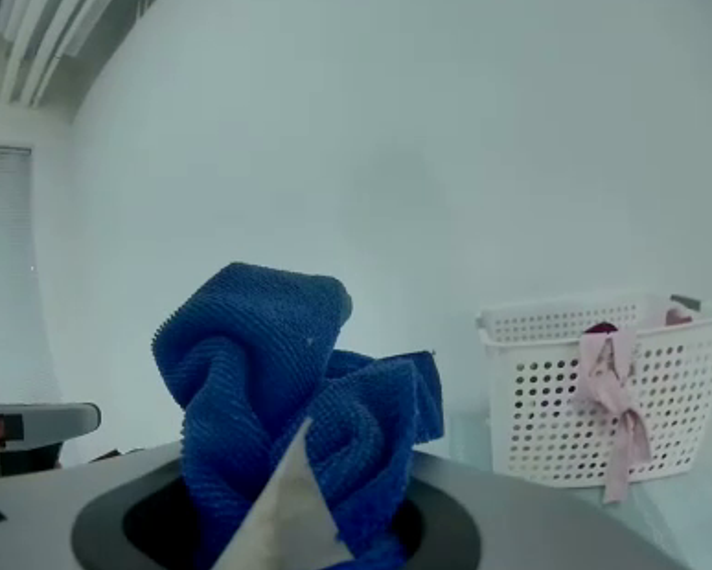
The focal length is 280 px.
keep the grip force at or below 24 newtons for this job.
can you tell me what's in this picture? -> a gripper is holding a crumpled blue cloth in front of a plain pale wall, with a white plastic basket with a pink ribbon tied on it off to the right.
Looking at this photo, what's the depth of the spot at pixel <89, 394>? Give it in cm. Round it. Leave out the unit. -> 118
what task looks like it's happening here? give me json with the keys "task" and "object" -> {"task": "picking up or moving a cloth", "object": "blue cloth"}
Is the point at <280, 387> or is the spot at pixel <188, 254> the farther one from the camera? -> spot at pixel <188, 254>
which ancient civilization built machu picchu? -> machu picchu was built by the inca.
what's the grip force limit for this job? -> the grip force limit is 24 newtons.
